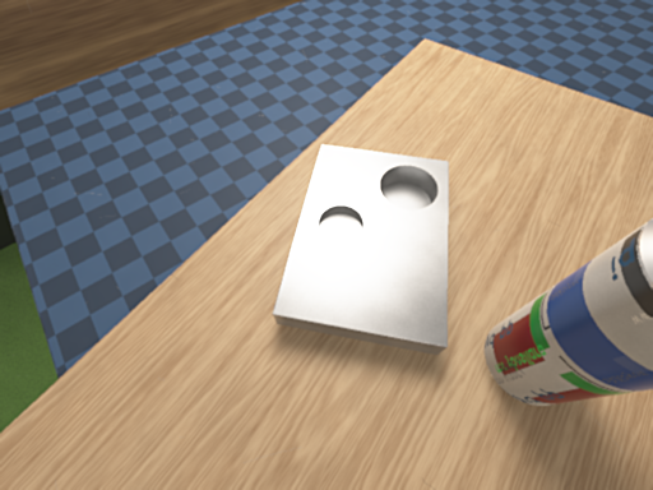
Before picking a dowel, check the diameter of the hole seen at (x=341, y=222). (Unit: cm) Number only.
3.4
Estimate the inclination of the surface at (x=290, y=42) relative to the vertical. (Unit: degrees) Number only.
90
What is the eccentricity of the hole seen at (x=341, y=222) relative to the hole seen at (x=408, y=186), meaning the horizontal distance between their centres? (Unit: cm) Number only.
6.5
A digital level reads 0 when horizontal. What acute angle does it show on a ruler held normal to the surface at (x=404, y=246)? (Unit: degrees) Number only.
90
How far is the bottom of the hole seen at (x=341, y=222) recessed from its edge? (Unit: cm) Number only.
1.2
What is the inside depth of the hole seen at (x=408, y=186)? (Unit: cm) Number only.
2.1
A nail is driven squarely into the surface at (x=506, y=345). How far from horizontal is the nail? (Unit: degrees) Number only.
0
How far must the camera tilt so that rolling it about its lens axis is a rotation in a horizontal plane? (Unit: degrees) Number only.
31
